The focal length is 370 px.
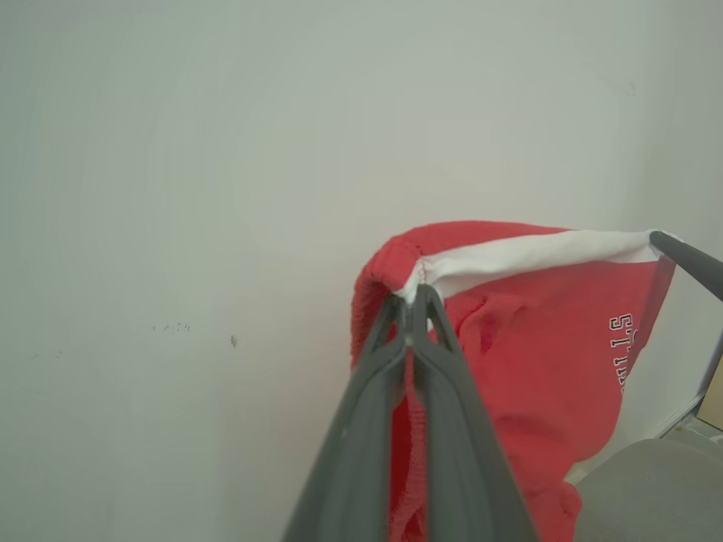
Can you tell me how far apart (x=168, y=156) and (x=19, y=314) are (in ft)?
0.386

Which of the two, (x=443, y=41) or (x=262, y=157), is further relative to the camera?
(x=443, y=41)

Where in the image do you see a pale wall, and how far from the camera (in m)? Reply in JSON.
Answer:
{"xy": [147, 188], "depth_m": 0.224}

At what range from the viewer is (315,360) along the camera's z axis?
1.004ft

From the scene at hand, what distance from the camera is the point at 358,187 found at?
0.938 feet

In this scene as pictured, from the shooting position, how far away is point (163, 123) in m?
0.220

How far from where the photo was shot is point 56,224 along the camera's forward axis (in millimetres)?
209

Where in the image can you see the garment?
[546,354]

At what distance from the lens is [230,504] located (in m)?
0.297

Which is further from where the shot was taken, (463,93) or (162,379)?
(463,93)

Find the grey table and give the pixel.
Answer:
[674, 490]

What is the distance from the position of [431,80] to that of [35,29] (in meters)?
0.236

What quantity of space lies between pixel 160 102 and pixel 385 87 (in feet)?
0.481

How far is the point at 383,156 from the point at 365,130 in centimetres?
2.4

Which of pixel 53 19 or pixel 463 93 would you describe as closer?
pixel 53 19

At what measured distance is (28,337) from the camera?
21.3 centimetres

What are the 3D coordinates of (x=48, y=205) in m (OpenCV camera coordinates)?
(-0.164, -0.034, 0.205)

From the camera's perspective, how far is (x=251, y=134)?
9.54 inches

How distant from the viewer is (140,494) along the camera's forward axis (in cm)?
26.0

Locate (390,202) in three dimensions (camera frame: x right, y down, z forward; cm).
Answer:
(2.4, -5.6, 30.2)
